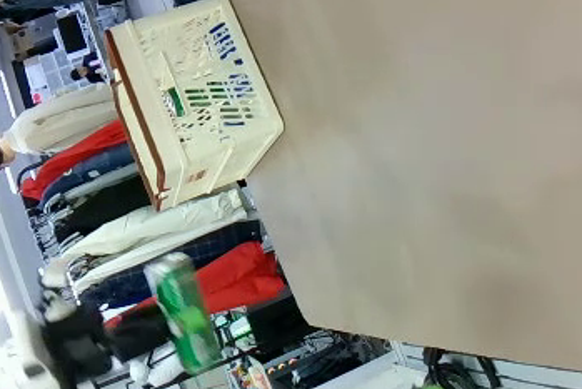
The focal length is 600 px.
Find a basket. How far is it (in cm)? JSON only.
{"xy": [199, 95], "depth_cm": 88.3}
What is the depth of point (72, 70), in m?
5.36
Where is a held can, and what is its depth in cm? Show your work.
Pixel: (182, 313)
Opposite edges: (164, 258), (208, 368)
Span in pixels = √((208 - 164)² + (368 - 258)²) = 118 px
Physical span ≈ 13.6 cm
Distance from the camera = focal length · physical span / span in pixels = 600 · 13.6 / 118 = 69.2 cm
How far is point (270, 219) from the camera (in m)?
1.21
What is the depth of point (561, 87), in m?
0.35
